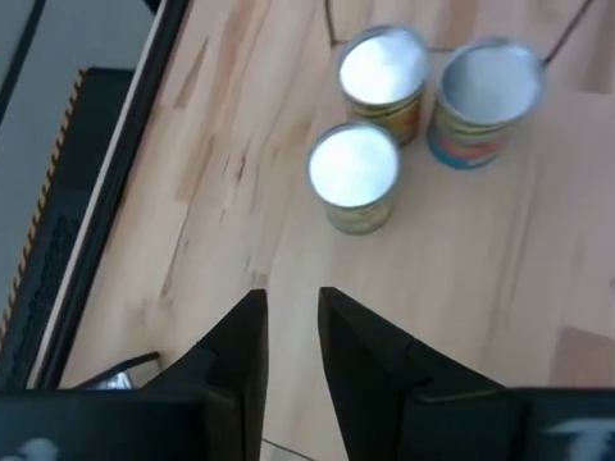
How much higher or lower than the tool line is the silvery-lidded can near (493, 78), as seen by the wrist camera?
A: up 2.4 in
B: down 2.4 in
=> A
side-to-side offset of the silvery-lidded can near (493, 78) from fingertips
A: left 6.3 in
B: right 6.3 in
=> B
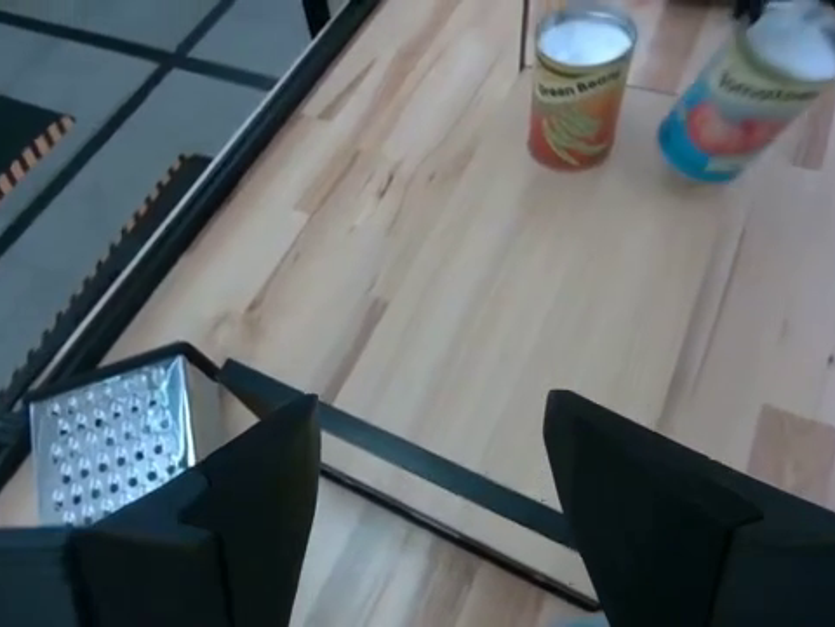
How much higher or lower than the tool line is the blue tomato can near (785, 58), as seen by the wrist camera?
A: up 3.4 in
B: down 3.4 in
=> A
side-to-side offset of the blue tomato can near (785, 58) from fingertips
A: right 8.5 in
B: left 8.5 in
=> A
